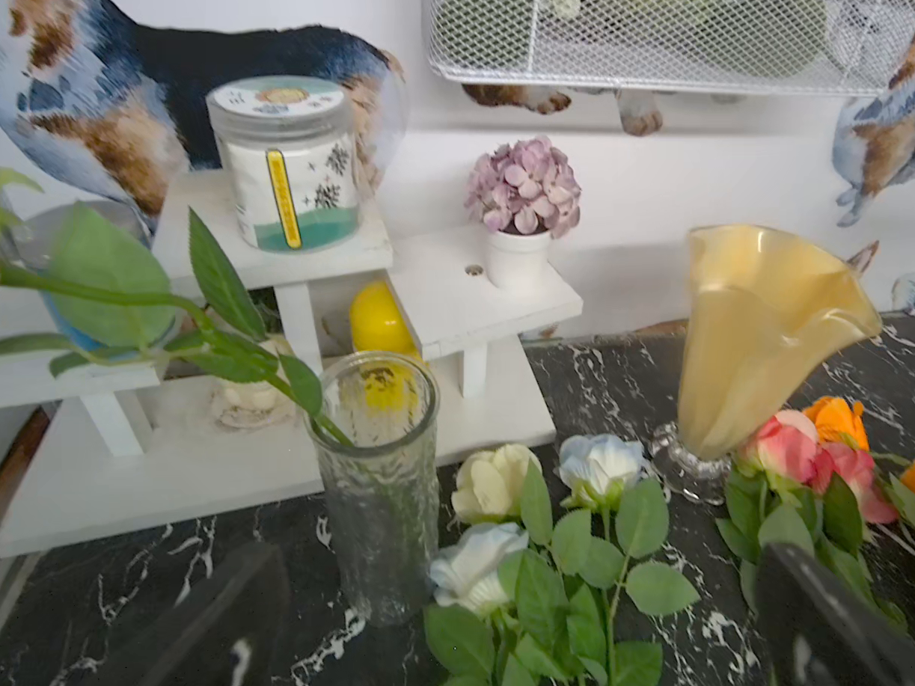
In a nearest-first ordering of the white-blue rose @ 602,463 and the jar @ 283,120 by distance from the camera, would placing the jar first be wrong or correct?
correct
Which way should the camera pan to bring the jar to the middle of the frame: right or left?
left
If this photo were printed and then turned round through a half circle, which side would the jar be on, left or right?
right
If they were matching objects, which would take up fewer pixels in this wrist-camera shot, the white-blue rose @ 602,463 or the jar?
the white-blue rose
